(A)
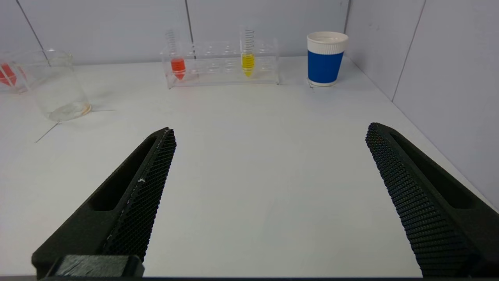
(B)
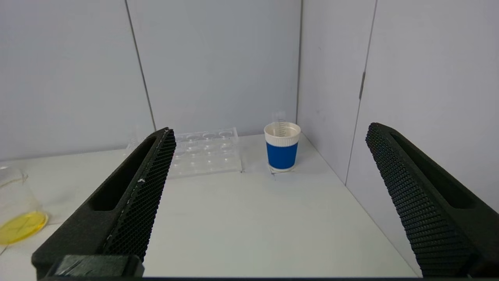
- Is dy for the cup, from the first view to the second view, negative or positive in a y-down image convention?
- positive
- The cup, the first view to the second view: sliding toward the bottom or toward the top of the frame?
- toward the bottom
